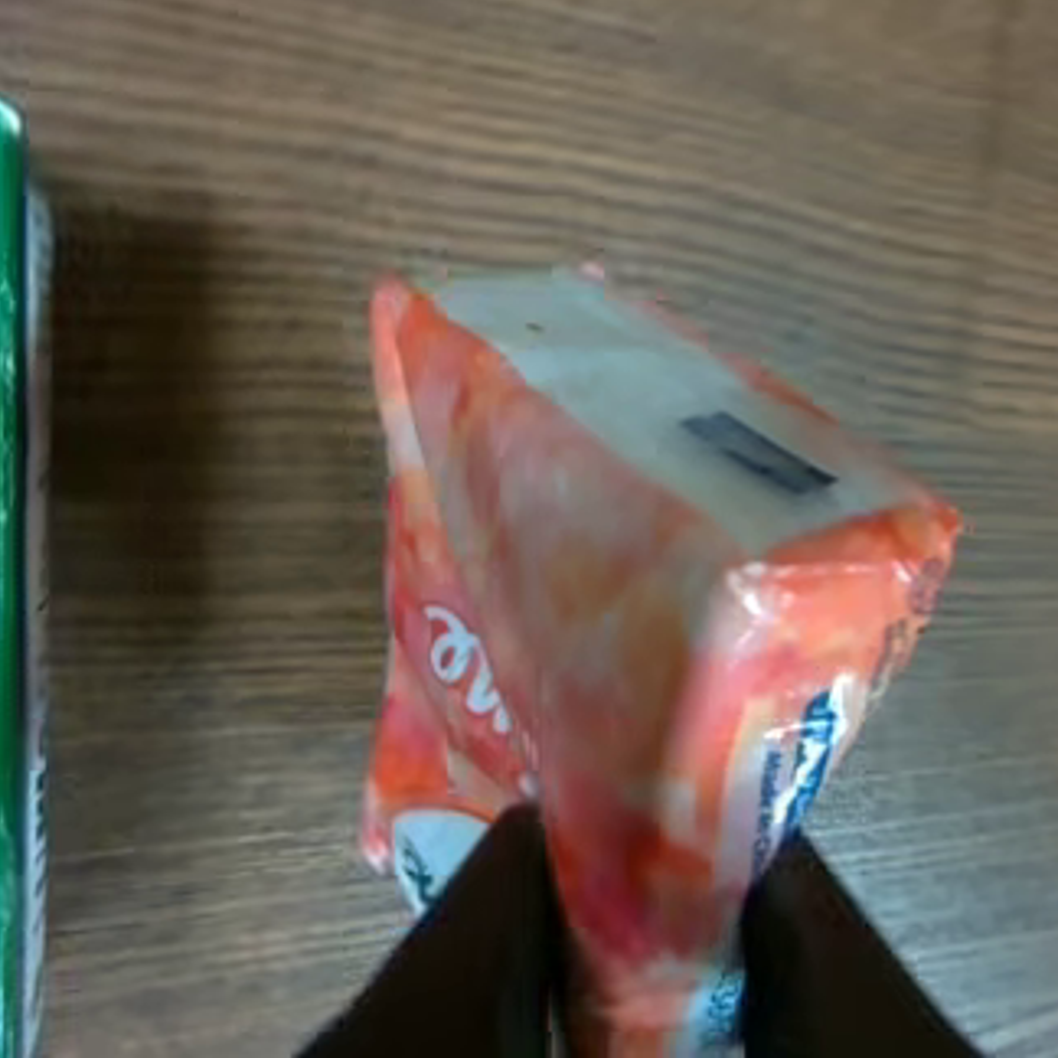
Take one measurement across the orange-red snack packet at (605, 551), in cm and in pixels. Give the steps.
Physical span ≈ 5.2 cm
Opposite edges: (462, 856), (703, 346)
Apparent span = √((703 − 462)² + (856 − 346)²) = 564 px
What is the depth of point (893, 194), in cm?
17.1
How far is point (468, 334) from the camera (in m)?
0.085
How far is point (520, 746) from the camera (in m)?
0.087
